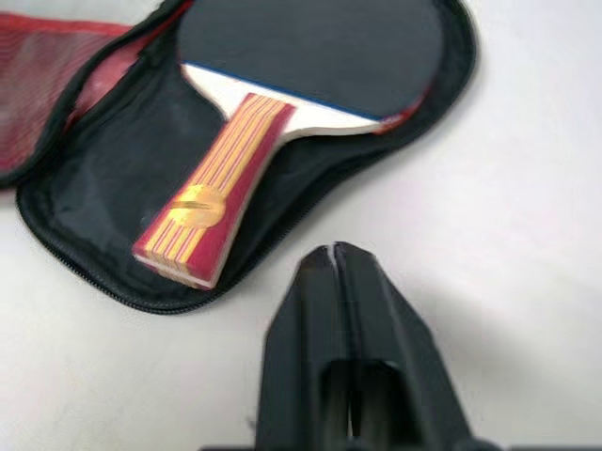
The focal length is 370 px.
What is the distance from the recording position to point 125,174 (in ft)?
0.597

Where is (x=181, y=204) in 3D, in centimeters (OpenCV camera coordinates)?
(-4.2, -0.8, 13.6)

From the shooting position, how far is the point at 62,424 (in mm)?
141

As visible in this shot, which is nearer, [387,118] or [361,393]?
[361,393]

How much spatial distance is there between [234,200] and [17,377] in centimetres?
11.4

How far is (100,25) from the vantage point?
213 millimetres

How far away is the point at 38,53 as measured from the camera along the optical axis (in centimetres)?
20.5

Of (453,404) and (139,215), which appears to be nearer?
(453,404)

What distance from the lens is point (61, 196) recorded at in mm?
173

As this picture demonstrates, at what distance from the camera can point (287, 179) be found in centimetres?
16.3

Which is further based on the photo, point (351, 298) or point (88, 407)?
point (88, 407)

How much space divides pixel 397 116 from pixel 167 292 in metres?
0.128

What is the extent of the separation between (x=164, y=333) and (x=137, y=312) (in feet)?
0.050

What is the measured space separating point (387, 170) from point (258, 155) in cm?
6.5

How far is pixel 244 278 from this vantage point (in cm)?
16.2

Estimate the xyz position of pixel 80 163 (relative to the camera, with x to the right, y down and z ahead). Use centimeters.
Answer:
(-10.5, -3.1, 18.0)

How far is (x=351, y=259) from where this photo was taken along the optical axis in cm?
8.1

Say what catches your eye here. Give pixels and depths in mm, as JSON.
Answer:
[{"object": "table tennis paddle", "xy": [281, 112], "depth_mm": 164}]
